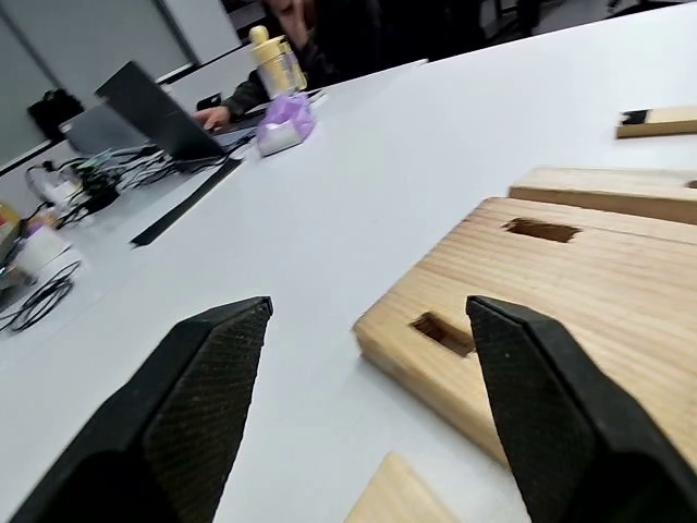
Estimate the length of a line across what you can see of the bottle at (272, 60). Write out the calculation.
Actual size ≈ 9.0 cm
Endpoints: (257, 67), (292, 52)
Apparent size = √((292 - 257)² + (67 - 52)²) = 38 px
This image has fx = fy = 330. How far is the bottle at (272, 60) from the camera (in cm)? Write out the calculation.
Distance from the camera = focal length · actual size / apparent size = 330 · 9.0 / 38 = 78.2 cm
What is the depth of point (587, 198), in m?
0.209
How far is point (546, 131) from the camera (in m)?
0.323
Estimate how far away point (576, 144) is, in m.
0.289
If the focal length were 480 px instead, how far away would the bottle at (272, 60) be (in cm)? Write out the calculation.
Distance from the camera = focal length · actual size / apparent size = 480 · 9.0 / 38 = 113.7 cm
